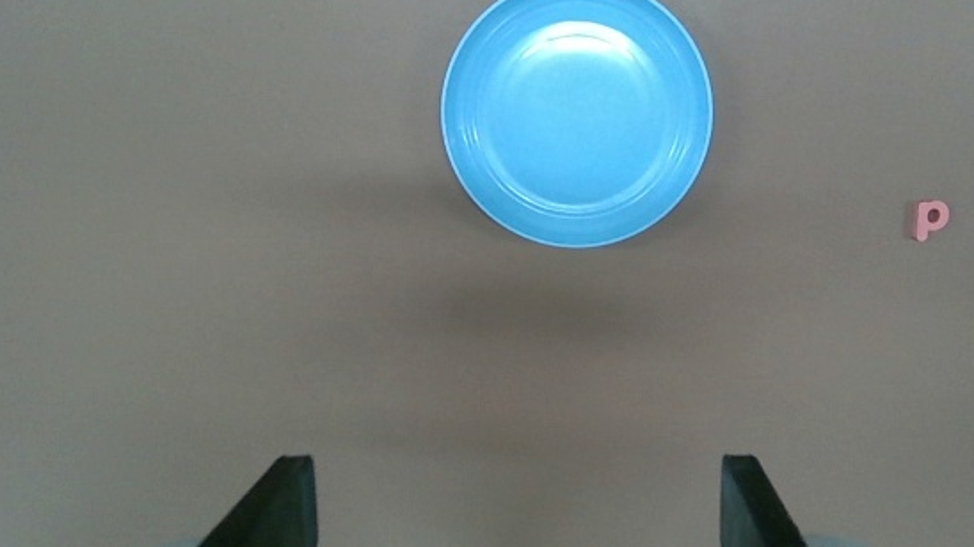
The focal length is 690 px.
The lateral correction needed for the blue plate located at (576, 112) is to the right.
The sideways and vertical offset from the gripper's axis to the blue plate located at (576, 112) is 2 cm right and 10 cm up.
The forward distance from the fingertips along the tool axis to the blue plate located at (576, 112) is 37 cm.
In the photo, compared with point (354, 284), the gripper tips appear lower.
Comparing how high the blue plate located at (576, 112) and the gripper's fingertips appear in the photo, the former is higher.
